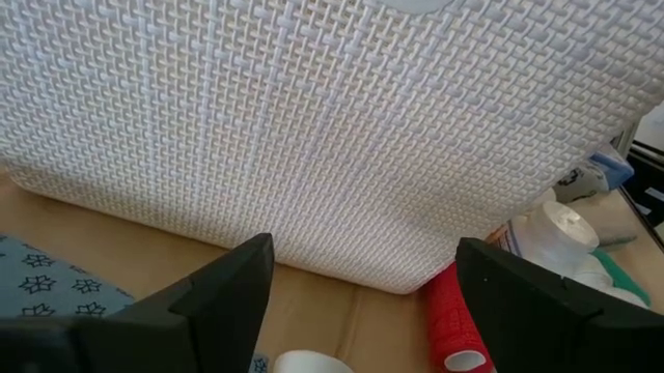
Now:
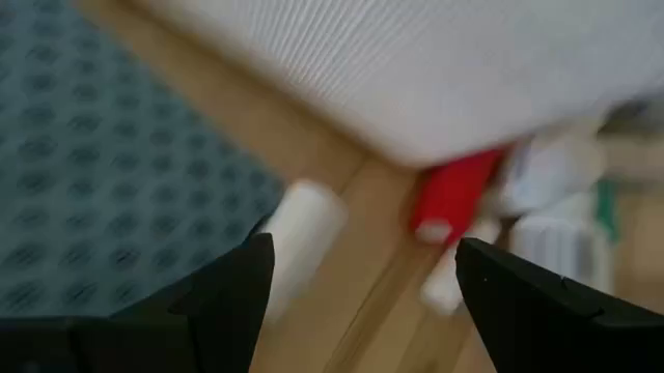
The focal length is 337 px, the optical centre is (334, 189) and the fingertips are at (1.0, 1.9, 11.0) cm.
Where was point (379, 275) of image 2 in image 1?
out of view
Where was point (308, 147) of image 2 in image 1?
[287, 305]
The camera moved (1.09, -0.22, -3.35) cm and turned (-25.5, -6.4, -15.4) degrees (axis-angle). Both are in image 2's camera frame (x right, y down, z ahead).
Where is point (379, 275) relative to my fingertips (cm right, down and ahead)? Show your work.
Same point in image 1: out of view, so can't triangulate
Depth by eye ≈ 21.7 cm
Right of the camera = (x - centre x) × depth / focal length = (379 - 334) × 21.7 / 337 = 2.9 cm
Down from the camera = (y - centre y) × depth / focal length = (275 - 189) × 21.7 / 337 = 5.5 cm
Offset = (right, down, depth) - fingertips = (2.9, 5.5, 21.7) - (1.0, 1.9, 11.0) = (1.9, 3.6, 10.7) cm
Between the fingers? no
